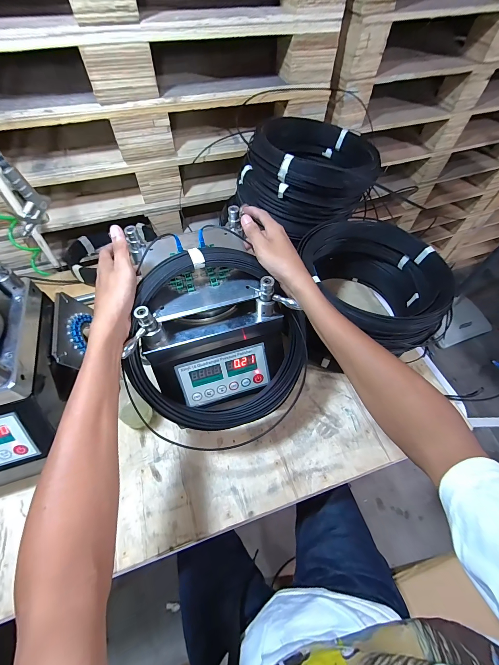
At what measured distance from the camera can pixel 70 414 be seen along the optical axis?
28.4cm

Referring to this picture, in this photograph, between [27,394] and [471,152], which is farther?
[471,152]

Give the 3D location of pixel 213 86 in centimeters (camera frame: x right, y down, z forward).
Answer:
(-9.5, -64.6, 72.8)

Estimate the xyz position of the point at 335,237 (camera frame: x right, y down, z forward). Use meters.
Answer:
(0.191, -0.211, 0.616)

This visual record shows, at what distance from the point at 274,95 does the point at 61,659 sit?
1.055 m

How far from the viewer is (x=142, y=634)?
943mm

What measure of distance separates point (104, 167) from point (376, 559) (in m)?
1.105

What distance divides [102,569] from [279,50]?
1115 millimetres

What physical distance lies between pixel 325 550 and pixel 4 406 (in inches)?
23.58

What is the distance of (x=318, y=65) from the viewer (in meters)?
0.706

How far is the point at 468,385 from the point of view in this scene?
146.4 cm

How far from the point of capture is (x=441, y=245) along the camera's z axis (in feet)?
5.453

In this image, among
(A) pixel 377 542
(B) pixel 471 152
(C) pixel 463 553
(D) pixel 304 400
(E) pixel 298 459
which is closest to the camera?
(C) pixel 463 553

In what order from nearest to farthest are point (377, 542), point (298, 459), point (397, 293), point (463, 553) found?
point (463, 553) → point (298, 459) → point (397, 293) → point (377, 542)

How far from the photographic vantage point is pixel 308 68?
707 millimetres

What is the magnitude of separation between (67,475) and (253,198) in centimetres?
64.4

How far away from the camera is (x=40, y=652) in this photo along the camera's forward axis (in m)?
0.199

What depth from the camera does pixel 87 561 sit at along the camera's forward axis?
241 mm

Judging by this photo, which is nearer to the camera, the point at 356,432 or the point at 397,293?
the point at 356,432

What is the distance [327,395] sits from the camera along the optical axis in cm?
61.4

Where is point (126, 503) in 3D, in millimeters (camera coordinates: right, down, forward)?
(-224, 312, 508)

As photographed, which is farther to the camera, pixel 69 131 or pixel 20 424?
pixel 69 131

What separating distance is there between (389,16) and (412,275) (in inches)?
26.18
